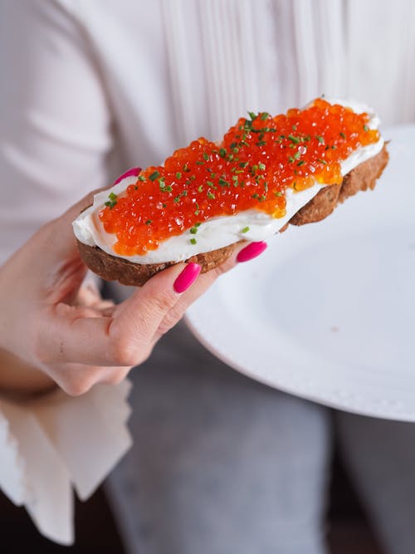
(1) Along the viewing direction, how far away is the open-faced sandwich located at [232, 190]? Report lengths in meters. Tell me briefly.
Solution: Somewhere near 0.391 m.
(2) Along the viewing direction, how far away is the surface at [38, 178]? Report lengths in meters. Tell me briefly.
Solution: Somewhere near 0.541 m.
(3) Along the viewing direction, how far away is the surface at [258, 272]? Report lengths in meters. Tell me briefly.
Solution: Somewhere near 0.522 m.
(4) Along the viewing direction, how far away is the surface at [133, 22]? Report lengths in meters. Tell me briefly.
Solution: Somewhere near 0.516 m.
(5) Along the viewing direction, how far away is the surface at [41, 161]? Report lengths in meters. Tell me briefly.
Solution: Somewhere near 0.541 m.
(6) How far off is the open-faced sandwich located at [232, 190] from the surface at [38, 178]? Report lengths in meters. Tell me briefly.
Solution: I get 0.184 m.
(7) I need the actual distance from the surface at [41, 161] to the surface at [258, 272], not the on-screen one. Report lengths in meters. Tell me briefly.
Solution: About 0.136 m apart.
